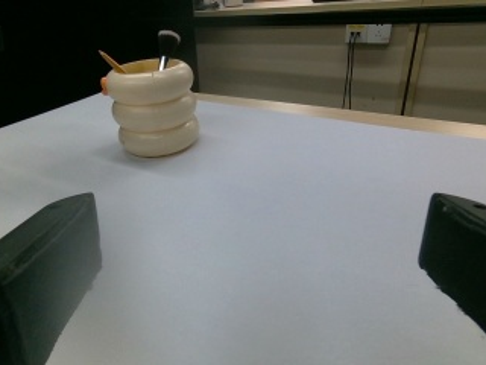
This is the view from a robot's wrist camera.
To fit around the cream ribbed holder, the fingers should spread 0.097m.
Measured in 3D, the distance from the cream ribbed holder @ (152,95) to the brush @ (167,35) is 0.099m.
